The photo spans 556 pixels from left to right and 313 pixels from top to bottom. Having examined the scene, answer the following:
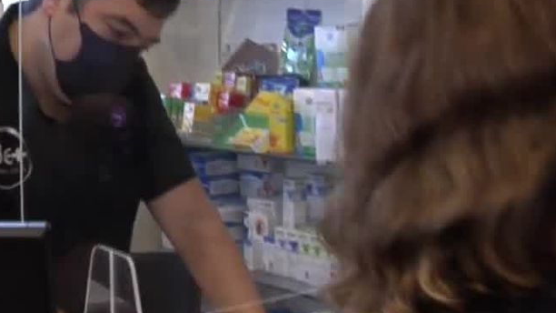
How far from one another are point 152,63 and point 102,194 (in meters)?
0.24

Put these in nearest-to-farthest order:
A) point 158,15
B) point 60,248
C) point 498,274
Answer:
point 498,274 < point 60,248 < point 158,15

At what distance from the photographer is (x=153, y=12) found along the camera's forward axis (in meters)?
1.84

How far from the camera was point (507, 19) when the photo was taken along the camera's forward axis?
859 mm

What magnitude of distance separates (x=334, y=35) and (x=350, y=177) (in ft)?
3.99

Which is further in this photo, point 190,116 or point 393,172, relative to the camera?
point 190,116

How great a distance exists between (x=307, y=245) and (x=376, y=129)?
3.80 ft

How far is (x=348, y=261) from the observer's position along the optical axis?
0.97m

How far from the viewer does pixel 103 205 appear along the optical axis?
1807mm

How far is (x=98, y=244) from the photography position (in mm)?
1680

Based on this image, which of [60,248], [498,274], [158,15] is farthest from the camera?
[158,15]

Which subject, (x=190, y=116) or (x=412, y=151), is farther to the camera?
(x=190, y=116)

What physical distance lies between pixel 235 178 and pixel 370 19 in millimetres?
1249

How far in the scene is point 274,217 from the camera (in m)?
2.19

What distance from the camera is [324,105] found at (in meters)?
2.21

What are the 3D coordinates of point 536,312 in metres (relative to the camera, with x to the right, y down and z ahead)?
(0.19, 0.12, 0.84)

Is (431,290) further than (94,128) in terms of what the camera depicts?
No

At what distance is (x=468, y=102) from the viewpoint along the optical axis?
0.86 meters

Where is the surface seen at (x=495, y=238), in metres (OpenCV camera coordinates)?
(0.17, 0.06, 0.85)

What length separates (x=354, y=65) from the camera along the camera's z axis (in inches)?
37.7

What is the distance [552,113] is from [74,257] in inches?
35.3

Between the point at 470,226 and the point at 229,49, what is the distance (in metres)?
1.27

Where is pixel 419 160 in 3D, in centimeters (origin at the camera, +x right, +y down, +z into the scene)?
(11, 0, 89)
